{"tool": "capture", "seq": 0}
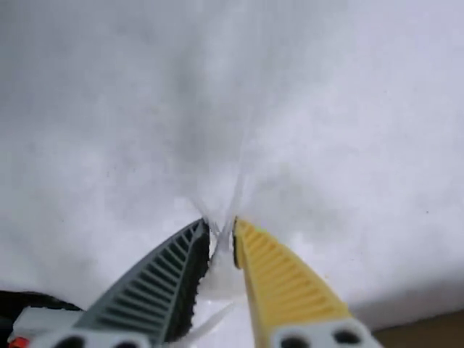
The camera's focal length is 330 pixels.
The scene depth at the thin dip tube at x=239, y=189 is 0.148m.
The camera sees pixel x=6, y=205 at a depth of 0.175m.
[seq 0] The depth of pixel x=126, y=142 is 0.141m.
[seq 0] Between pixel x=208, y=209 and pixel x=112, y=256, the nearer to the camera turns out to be pixel x=208, y=209.
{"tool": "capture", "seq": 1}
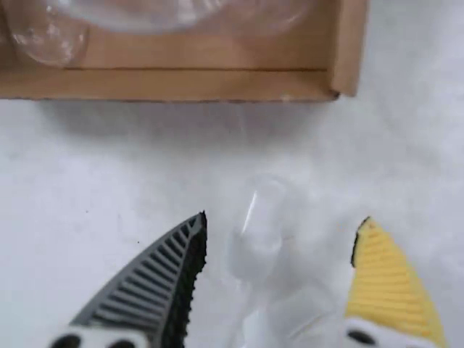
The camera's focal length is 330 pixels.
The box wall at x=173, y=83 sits 0.120m from the camera.
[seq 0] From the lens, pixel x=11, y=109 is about 0.139m away.
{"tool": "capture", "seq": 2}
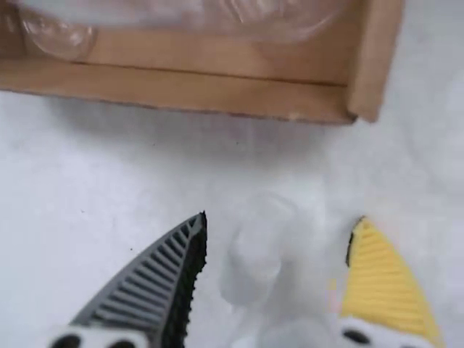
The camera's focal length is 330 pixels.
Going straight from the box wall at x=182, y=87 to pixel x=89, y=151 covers 0.080m.
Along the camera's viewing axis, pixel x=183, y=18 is 0.126m out.
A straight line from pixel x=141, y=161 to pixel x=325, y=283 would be 0.098m long.
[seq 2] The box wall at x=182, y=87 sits 0.108m from the camera.
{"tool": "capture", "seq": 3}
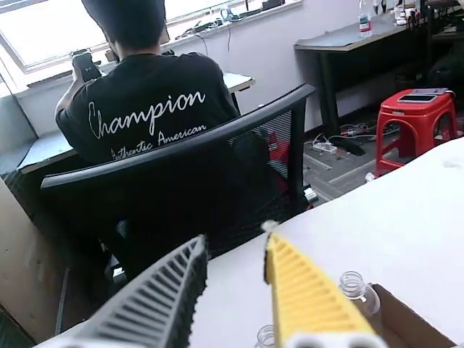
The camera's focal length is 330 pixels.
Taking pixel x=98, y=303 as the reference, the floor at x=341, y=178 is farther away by 0.356m.
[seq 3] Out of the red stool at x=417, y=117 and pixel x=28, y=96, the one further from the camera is pixel x=28, y=96.
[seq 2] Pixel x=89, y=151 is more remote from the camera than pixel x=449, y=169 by 0.055m.
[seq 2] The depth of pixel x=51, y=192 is 0.181m.
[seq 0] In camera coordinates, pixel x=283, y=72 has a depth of 0.116m.
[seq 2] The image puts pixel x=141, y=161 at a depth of 0.154m.
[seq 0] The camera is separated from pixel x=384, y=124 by 0.122m.
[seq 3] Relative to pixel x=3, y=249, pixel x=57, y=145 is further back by 0.542m.
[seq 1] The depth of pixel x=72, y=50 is 0.152m.
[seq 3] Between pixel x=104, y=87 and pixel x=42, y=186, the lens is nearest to pixel x=42, y=186.
